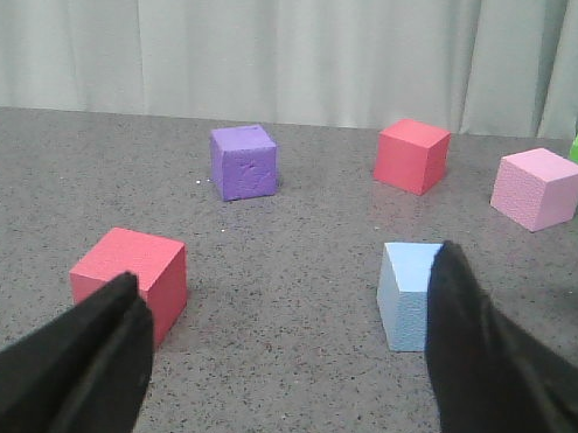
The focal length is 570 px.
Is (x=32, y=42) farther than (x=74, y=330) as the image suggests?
Yes

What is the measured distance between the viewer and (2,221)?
568 millimetres

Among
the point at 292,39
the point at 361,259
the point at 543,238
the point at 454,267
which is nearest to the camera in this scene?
the point at 454,267

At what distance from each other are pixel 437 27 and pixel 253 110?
0.269 meters

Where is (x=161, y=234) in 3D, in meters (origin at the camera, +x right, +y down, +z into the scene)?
(-0.123, 0.017, 0.559)

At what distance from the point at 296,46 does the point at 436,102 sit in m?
0.208

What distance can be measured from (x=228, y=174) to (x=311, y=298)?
0.585ft

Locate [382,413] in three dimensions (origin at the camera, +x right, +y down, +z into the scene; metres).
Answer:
(0.063, 0.132, 0.392)

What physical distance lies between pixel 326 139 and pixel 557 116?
321 millimetres

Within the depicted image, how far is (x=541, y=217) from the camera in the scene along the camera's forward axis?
585 millimetres

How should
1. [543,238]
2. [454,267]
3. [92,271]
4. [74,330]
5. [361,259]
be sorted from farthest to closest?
1. [543,238]
2. [361,259]
3. [92,271]
4. [454,267]
5. [74,330]

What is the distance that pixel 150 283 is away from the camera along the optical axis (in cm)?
40.1

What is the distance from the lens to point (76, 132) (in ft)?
2.455

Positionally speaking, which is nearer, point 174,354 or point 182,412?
point 182,412

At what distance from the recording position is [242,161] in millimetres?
596

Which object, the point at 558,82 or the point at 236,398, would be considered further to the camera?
the point at 558,82

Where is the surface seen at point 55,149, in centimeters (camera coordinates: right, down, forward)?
(-28.4, -8.1, 70.4)

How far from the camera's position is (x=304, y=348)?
439 mm

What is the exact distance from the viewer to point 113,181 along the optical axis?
643 millimetres

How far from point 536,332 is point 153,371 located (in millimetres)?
300

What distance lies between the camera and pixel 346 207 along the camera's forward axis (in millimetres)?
618

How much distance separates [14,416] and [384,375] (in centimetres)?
37.6

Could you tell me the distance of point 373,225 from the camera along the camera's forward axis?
589 mm
